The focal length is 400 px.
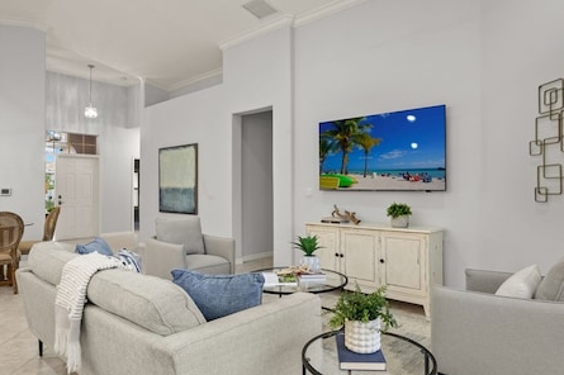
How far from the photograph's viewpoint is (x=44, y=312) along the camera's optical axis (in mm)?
2459

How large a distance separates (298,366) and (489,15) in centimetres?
351

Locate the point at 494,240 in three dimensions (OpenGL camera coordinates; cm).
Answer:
(192, -47, -352)

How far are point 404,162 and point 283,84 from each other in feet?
6.97

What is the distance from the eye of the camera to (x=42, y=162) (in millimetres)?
6138

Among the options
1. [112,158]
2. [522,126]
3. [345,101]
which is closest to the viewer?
[522,126]

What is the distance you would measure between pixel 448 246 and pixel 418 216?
430 millimetres

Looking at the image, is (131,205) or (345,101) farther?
(131,205)

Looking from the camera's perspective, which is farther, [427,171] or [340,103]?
[340,103]

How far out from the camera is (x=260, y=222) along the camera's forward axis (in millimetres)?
6877

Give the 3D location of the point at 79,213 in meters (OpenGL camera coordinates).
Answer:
(-4.66, -0.60, -9.20)

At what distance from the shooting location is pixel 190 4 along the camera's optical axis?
521 centimetres

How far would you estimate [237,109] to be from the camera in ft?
20.1

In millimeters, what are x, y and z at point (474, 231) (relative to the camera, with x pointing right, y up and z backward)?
(1856, -421, -3768)

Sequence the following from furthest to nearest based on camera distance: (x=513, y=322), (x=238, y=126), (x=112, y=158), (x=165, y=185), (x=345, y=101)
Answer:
(x=112, y=158)
(x=165, y=185)
(x=238, y=126)
(x=345, y=101)
(x=513, y=322)

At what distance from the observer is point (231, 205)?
6.36 m

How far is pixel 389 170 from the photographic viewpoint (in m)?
4.38

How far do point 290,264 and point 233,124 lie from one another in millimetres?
2410

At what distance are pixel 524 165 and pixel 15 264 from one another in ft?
17.7

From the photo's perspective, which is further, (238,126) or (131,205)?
(131,205)

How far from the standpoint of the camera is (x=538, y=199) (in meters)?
3.02

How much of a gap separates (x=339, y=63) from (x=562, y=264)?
3580 mm

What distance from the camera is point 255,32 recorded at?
5.79 metres
